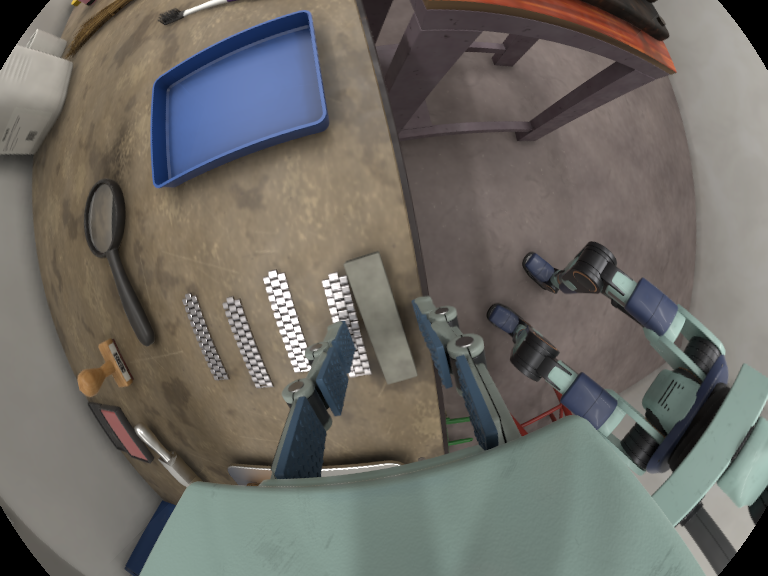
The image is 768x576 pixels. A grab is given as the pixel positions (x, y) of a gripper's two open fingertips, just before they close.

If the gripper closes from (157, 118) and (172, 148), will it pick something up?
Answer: No

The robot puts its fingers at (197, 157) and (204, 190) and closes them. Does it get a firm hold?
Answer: Yes

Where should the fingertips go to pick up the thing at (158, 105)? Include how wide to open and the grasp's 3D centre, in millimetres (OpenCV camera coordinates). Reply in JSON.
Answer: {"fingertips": [[213, 144], [231, 185]], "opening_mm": 41, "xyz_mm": [-122, -93, 160]}

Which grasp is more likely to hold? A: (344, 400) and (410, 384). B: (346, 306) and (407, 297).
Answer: B

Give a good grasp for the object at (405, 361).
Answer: [[353, 328], [414, 310]]

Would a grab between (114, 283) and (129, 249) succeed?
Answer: Yes

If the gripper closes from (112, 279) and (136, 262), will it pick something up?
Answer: Yes

